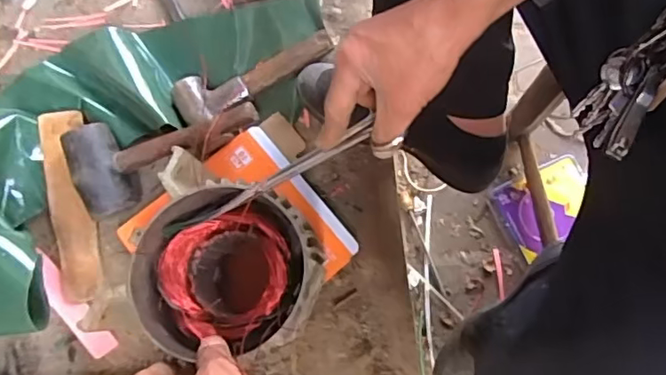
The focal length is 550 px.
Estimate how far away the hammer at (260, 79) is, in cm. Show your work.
Opposite edges: (173, 102), (333, 46)
True size parallel to the image plane: about 20.6 cm
Size in the image = sqrt((333 - 173)^2 + (102 - 46)^2) = 170 px
Depth = focal length * true size / size in the image = 550 * 20.6 / 170 = 66.6 cm
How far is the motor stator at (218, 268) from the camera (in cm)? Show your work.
Opposite edges: (130, 273), (324, 273)
True size parallel to the image plane: about 20.2 cm
Size in the image = 324 - 130 = 194 px
Depth = focal length * true size / size in the image = 550 * 20.2 / 194 = 57.3 cm
